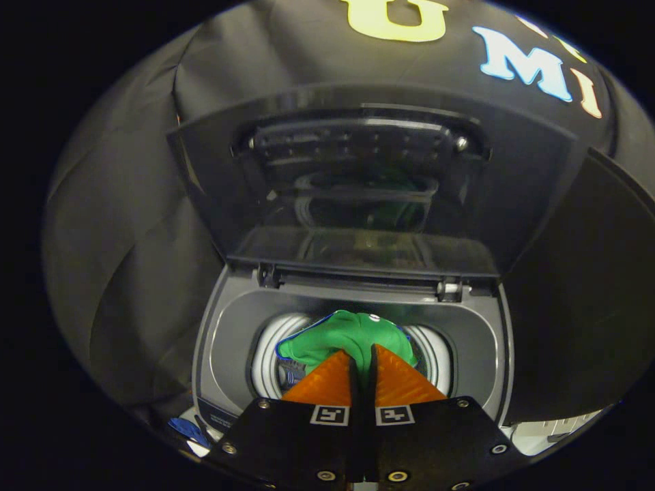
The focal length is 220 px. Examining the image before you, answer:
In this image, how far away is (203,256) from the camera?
0.591 meters

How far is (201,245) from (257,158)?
1.706 ft

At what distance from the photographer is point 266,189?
0.190 metres

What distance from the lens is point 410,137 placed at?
12.9cm

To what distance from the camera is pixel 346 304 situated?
0.861 ft

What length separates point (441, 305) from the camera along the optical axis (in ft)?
0.755

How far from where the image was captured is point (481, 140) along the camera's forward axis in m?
0.113

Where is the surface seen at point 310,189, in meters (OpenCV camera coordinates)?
(-0.015, -0.053, 0.183)

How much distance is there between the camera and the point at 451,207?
167 mm

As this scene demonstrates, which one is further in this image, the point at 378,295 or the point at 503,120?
the point at 378,295

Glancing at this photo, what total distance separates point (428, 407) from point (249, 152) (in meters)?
0.214

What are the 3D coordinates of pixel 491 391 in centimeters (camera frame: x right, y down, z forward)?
(16.9, 18.6, 14.0)

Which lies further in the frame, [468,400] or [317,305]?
[317,305]

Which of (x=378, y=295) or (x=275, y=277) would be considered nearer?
(x=378, y=295)

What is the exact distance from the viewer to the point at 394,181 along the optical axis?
0.528ft

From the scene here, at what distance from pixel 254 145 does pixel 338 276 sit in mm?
191

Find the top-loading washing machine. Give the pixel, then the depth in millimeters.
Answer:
(227, 341), 246 millimeters

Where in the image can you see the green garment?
[342,335]

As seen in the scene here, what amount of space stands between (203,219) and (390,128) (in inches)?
8.99
